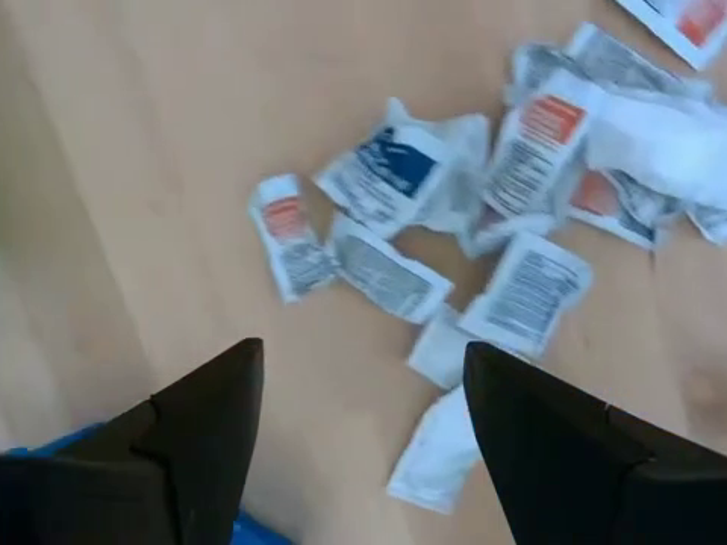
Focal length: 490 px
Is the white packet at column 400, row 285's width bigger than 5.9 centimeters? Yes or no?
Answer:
no
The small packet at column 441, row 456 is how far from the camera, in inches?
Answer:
9.3 inches from the camera.
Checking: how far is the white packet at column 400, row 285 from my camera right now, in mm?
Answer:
About 219 millimeters from the camera.
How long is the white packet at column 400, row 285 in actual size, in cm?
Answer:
It measures roughly 5.8 centimeters.
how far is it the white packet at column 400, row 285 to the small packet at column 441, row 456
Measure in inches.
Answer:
Roughly 3.4 inches.
